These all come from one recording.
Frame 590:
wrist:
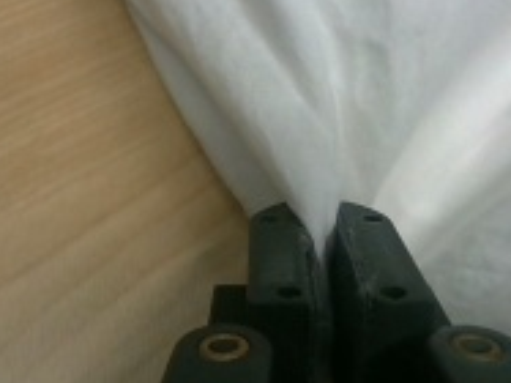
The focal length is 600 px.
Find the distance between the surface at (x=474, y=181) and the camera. approximately 4.9 inches
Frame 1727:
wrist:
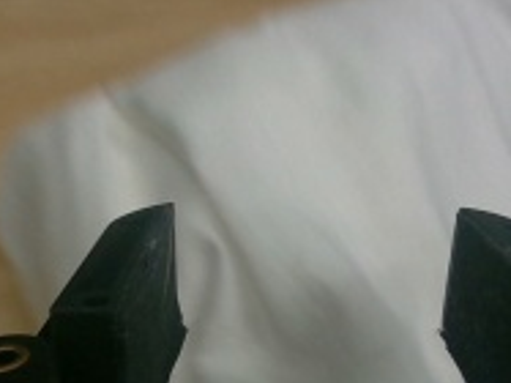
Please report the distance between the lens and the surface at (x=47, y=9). approximately 14.6 inches
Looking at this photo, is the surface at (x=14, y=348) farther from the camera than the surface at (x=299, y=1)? no
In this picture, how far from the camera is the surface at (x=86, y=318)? approximately 2.8 inches
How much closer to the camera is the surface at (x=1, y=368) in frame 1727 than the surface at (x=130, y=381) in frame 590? 1.5 inches
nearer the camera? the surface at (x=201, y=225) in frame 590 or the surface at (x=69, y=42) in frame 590 the surface at (x=201, y=225) in frame 590
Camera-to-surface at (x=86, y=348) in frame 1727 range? approximately 2.8 inches
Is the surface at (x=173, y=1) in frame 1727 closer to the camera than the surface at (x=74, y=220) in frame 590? no
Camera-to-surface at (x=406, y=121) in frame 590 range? approximately 5.0 inches
